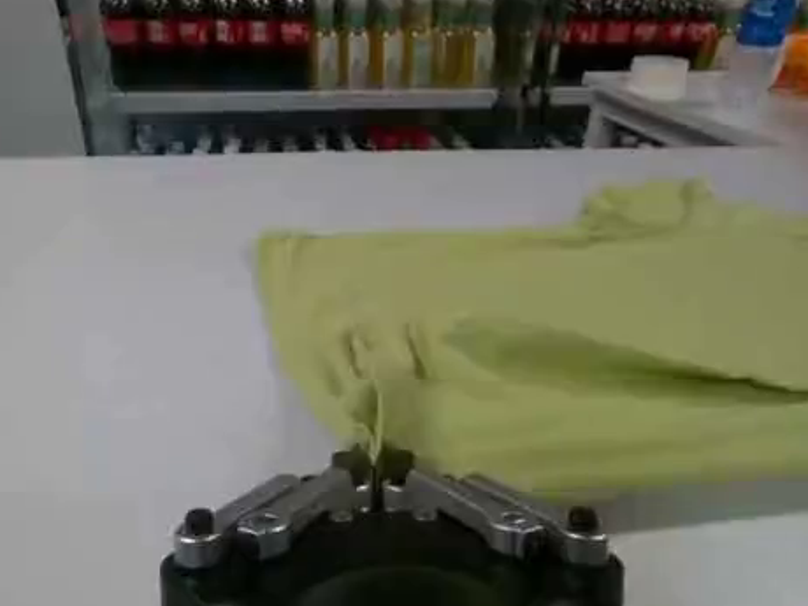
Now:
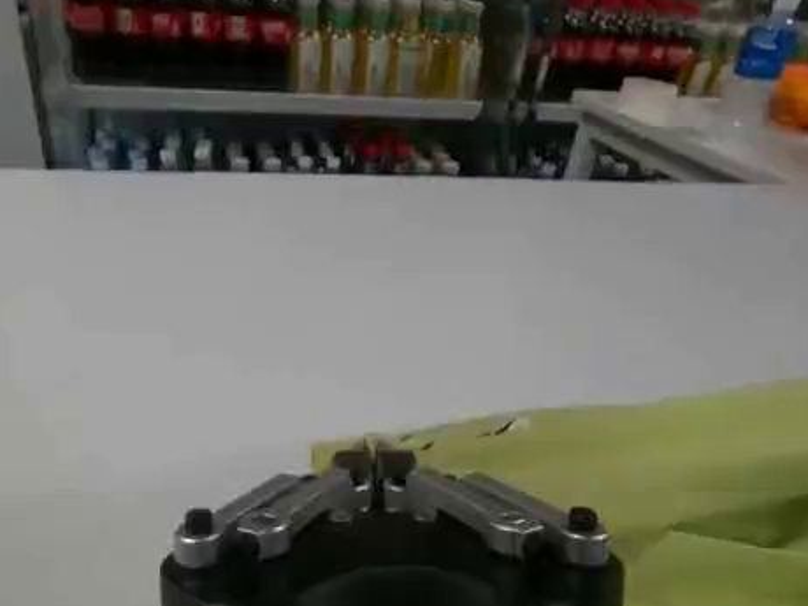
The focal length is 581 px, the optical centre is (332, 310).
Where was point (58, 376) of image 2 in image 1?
[75, 304]
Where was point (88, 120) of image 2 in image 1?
[130, 128]
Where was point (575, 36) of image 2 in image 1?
[589, 20]
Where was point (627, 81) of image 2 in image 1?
[637, 60]
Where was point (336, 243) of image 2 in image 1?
[319, 205]
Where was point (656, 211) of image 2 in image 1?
[628, 172]
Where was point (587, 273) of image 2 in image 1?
[544, 223]
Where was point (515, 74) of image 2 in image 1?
[527, 61]
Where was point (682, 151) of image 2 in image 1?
[688, 124]
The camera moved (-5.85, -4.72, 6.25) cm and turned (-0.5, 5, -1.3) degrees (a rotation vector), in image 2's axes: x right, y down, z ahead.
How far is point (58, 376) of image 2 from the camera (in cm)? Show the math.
In image 1: (75, 304)
Lens distortion: small
With the camera's turn undone = (75, 304) rotated by (0.5, -5, 1.3) degrees = (12, 292)
Parallax in y = 292 - 376 = -84 px
Pixels from centre = 292 - 310 = -18 px
Depth = (focal length · move down - pixels from centre · move ahead) / parallax = (581 · (-4.72) - (-18) · 6.25) / (-84) = (-2742.32 - (-112.5)) / (-84) = -2629.82 / (-84) = 31.3 cm
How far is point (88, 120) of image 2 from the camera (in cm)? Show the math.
In image 1: (130, 128)
Lens distortion: small
With the camera's turn undone = (130, 128) rotated by (0.5, -5, 1.3) degrees = (75, 111)
Parallax in x = 75 - 88 = -13 px
Pixels from centre = 75 - 332 = -257 px
Depth = (focal length · move right - pixels from centre · move ahead) / parallax = (581 · (-5.85) - (-257) · 6.25) / (-13) = (-3398.85 - (-1606.25)) / (-13) = -1792.6 / (-13) = 137.9 cm
